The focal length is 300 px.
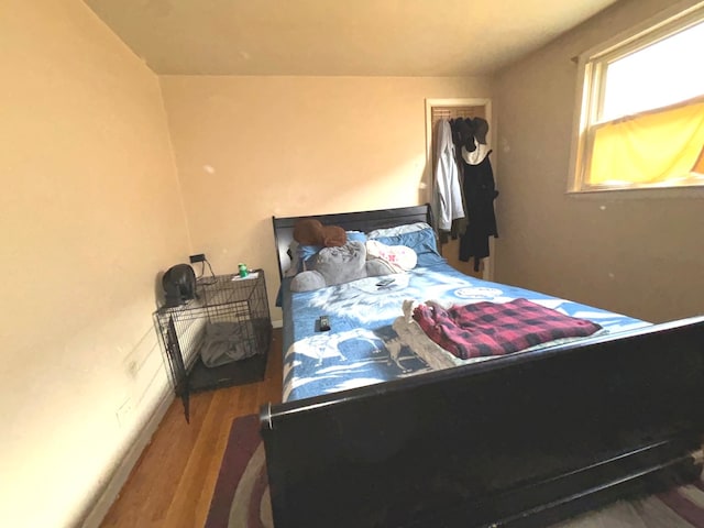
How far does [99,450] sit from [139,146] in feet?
5.86

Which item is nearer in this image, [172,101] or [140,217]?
[140,217]

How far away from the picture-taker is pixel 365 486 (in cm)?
80

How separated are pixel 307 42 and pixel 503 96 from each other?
1976 millimetres

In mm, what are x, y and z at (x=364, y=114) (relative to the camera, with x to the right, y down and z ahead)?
(119, -1402, 2826)

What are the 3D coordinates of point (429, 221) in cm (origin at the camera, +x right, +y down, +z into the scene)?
(79, -43, 305)

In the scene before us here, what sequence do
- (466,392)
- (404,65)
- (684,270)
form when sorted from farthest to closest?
(404,65)
(684,270)
(466,392)

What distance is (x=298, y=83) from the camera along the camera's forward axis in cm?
266

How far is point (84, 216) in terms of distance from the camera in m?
1.42

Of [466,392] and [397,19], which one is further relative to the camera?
[397,19]

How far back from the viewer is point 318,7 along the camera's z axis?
1.71 metres

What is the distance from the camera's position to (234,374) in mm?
2221

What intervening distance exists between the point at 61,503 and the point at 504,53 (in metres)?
3.79

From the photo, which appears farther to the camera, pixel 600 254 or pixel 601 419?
pixel 600 254

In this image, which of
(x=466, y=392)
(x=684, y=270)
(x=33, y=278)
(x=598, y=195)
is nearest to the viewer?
(x=466, y=392)

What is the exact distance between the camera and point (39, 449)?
105cm

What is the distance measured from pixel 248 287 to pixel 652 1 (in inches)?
131

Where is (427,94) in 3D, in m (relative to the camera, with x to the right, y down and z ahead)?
(0.73, -1.64, 2.89)

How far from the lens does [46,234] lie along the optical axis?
1.19 metres

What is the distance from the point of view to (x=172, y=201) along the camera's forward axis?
96.3 inches

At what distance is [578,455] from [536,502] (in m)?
0.20

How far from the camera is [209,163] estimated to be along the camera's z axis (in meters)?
2.64

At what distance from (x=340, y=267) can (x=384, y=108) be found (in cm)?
165
